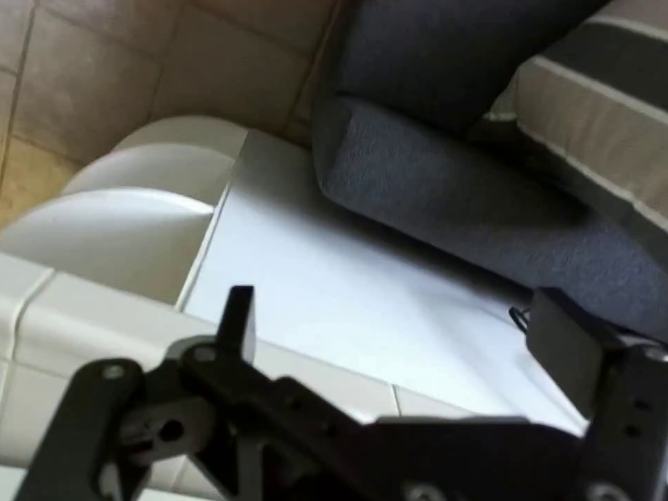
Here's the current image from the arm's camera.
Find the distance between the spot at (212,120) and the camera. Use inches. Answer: 45.9
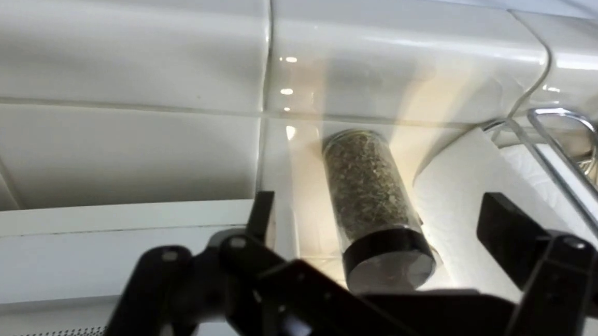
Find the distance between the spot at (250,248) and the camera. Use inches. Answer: 4.5
